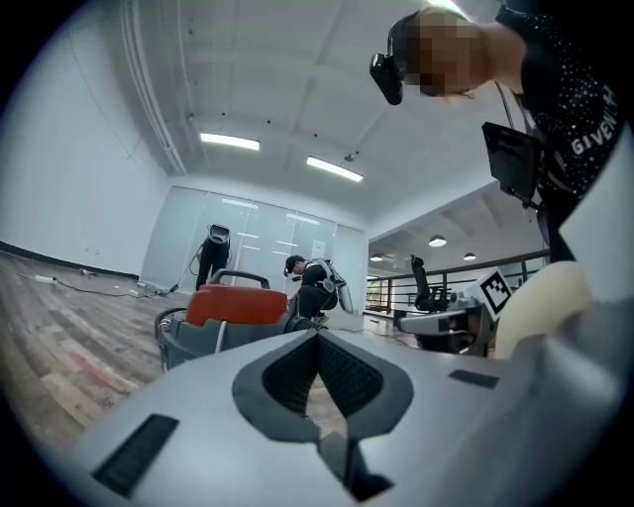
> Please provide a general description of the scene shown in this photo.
The photo shows a spacious indoor room with a wood-patterned floor, pale walls and a glass partition at the back. A machine with a handle stands beyond the gripper, while one person leans in from the upper right and others are in the background. Further equipment and a railing are visible on the right.
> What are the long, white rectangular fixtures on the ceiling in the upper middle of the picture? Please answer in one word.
Lights
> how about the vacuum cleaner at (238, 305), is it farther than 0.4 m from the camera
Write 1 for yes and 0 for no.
0
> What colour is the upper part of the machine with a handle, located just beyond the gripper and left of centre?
Orange-red
